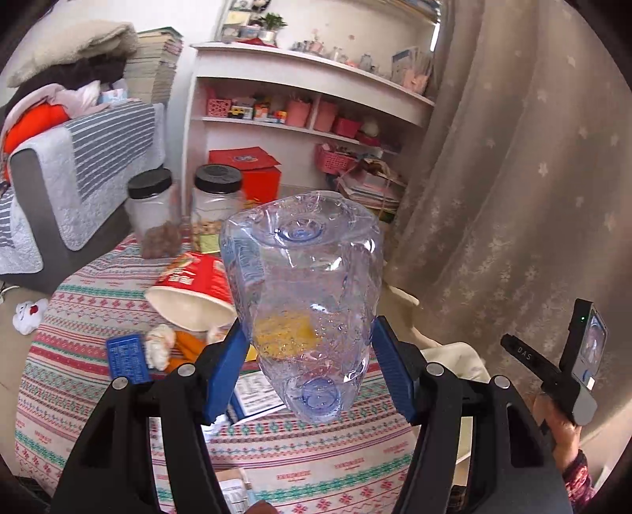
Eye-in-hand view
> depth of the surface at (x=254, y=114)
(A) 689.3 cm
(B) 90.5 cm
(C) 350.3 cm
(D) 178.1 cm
B
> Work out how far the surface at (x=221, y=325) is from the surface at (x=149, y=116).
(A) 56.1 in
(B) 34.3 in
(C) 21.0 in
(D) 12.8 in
B
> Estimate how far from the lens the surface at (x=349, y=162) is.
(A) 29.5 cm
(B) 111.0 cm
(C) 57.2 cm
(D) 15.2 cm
B
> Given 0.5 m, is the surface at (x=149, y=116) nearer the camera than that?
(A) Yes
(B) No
B
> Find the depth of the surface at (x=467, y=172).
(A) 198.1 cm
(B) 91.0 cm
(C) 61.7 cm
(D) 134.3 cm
C
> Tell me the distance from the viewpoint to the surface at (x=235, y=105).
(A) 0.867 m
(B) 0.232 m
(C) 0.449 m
A
